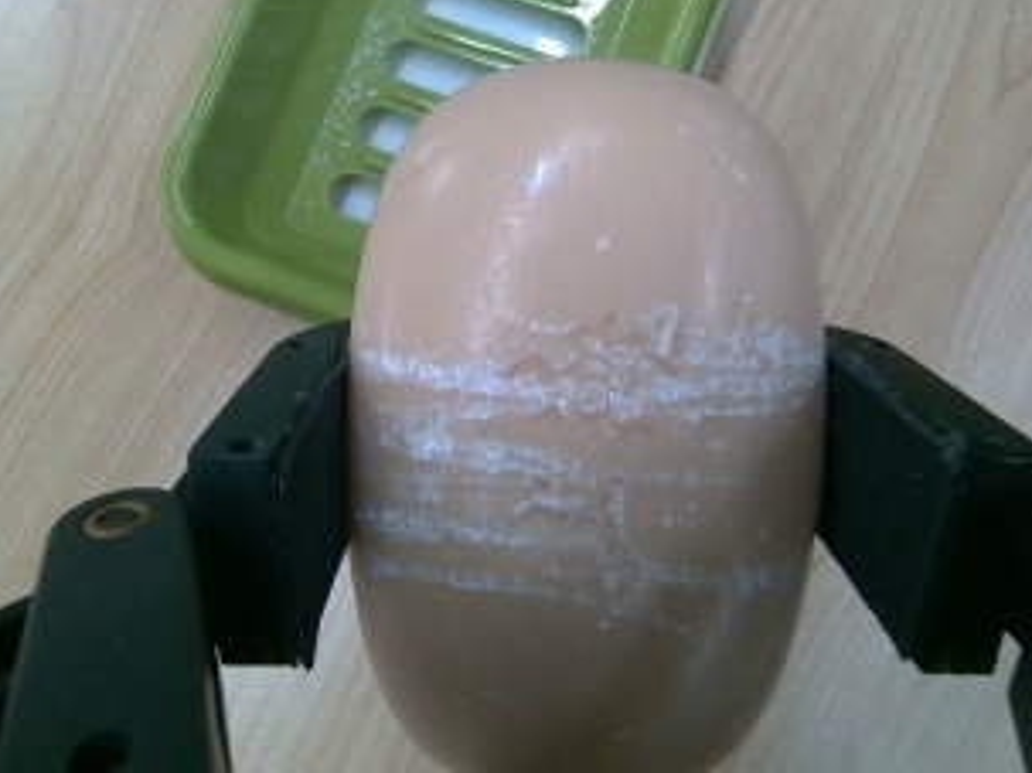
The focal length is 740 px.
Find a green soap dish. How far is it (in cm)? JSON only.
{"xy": [362, 32], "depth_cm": 17.6}
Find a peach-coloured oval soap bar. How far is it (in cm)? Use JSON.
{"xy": [587, 359], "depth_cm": 7.3}
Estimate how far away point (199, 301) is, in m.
0.183
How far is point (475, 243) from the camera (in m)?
0.076
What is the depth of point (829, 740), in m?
0.163
